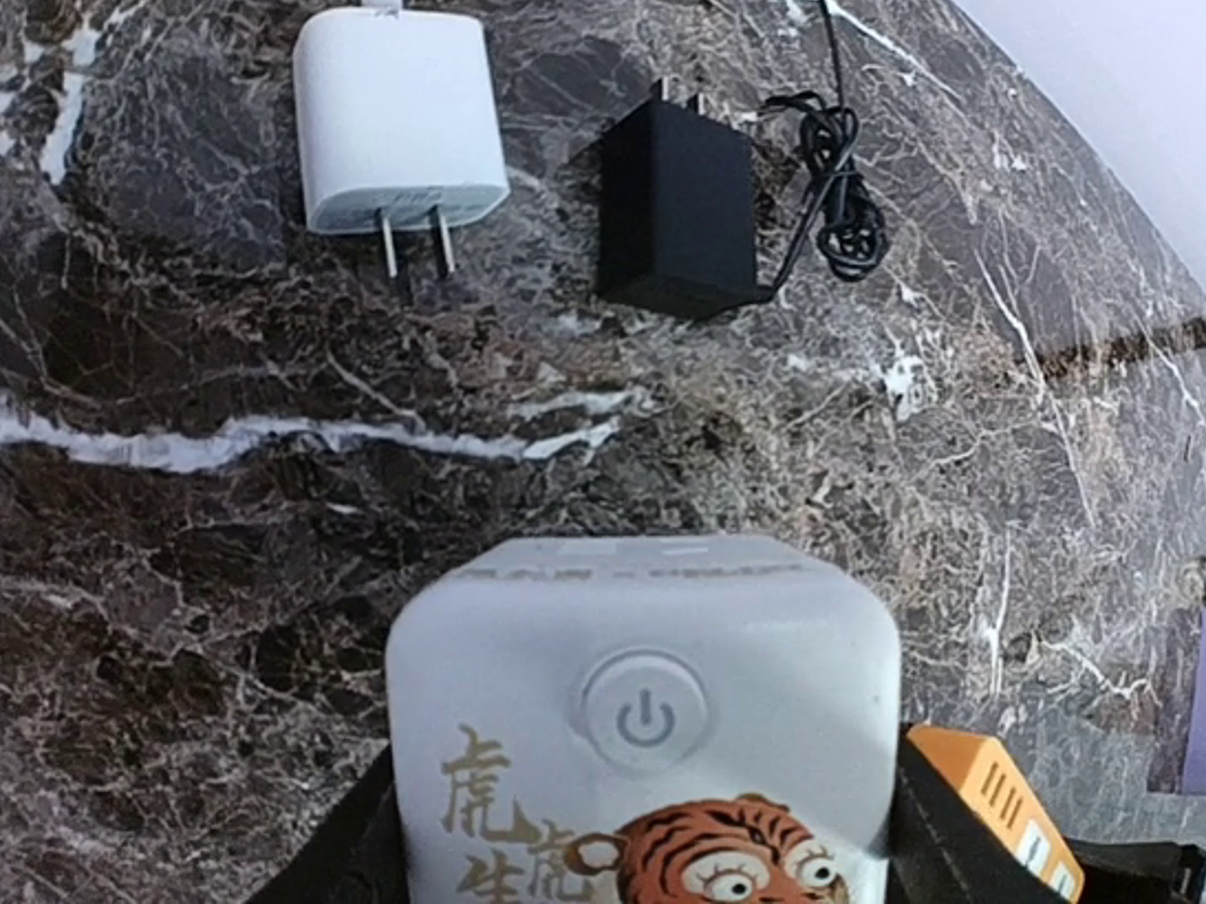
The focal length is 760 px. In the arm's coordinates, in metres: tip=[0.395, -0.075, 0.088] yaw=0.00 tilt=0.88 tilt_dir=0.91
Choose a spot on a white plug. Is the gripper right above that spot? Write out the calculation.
White plug: at (397, 111)
Going straight down, the gripper lands at: (654, 778)
Gap right in the picture: about -0.027 m
Gap up in the picture: about 0.116 m
Picture right, in the arm's axes = (cos(yaw), sin(yaw)) = (cos(0.00), sin(0.00)) = (1.000, 0.000)
Picture up, in the arm's axes = (-sin(yaw), cos(yaw)) = (0.000, 1.000)
Move = gap right * picture right + gap up * picture up = -0.027 * (1.000, 0.000) + 0.116 * (0.000, 1.000) = (-0.027, 0.116) m
New position = tip + move = (0.395, -0.075) + (-0.027, 0.116) = (0.368, 0.041) m
Length of the move = sqrt((-0.027)^2 + 0.116^2) = 0.119 m
Lined up (within 0.02 m)? 0.119 >= 0.02, so no
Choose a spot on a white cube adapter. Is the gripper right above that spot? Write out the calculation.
White cube adapter: at (633, 717)
Going straight down, the gripper lands at: (654, 778)
Gap right in the picture: about -0.017 m
Gap up in the picture: about 0.014 m
Picture right, in the arm's axes = (cos(yaw), sin(yaw)) = (cos(0.00), sin(0.00)) = (1.000, 0.000)
Picture up, in the arm's axes = (-sin(yaw), cos(yaw)) = (0.000, 1.000)
Move = gap right * picture right + gap up * picture up = -0.017 * (1.000, 0.000) + 0.014 * (0.000, 1.000) = (-0.017, 0.014) m
New position = tip + move = (0.395, -0.075) + (-0.017, 0.014) = (0.378, -0.061) m
Length of the move = sqrt((-0.017)^2 + 0.014^2) = 0.022 m
Lined up (within 0.02 m)? 0.022 >= 0.02, so no
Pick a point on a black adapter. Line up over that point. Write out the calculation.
Black adapter: at (677, 170)
Going straight down, the gripper lands at: (654, 778)
Gap right in the picture: about 0.044 m
Gap up in the picture: about 0.122 m
Picture right, in the arm's axes = (cos(yaw), sin(yaw)) = (cos(0.00), sin(0.00)) = (1.000, 0.000)
Picture up, in the arm's axes = (-sin(yaw), cos(yaw)) = (0.000, 1.000)
Move = gap right * picture right + gap up * picture up = 0.044 * (1.000, 0.000) + 0.122 * (0.000, 1.000) = (0.044, 0.122) m
New position = tip + move = (0.395, -0.075) + (0.044, 0.122) = (0.439, 0.047) m
Length of the move = sqrt(0.044^2 + 0.122^2) = 0.130 m
Lined up before moving (within 0.02 m)? 0.130 >= 0.02, so no
